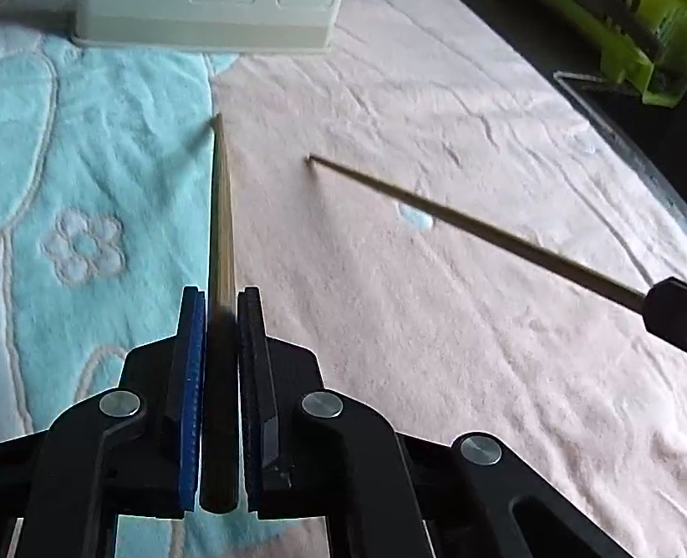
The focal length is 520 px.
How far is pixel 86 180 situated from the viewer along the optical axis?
0.720ft

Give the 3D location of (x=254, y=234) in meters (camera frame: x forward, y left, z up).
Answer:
(0.236, 0.041, 0.021)

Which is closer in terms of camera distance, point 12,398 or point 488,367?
point 12,398

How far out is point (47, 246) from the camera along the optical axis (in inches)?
7.64

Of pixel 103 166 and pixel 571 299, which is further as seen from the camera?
pixel 571 299

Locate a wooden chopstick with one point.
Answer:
(221, 210)

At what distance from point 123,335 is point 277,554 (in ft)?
0.329

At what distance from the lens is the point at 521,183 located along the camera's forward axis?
0.339 m

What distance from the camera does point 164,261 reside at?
0.688 feet

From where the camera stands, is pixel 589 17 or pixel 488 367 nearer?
pixel 488 367

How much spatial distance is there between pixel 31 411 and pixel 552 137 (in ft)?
1.337

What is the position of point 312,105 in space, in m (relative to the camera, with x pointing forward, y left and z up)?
(0.311, 0.018, 0.108)

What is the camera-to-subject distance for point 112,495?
68 mm

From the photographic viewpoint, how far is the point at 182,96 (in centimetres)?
27.9

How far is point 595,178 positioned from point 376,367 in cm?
27.7

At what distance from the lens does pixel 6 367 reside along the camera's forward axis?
157 mm

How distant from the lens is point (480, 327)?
0.248m

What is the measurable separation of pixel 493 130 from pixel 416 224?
140 millimetres
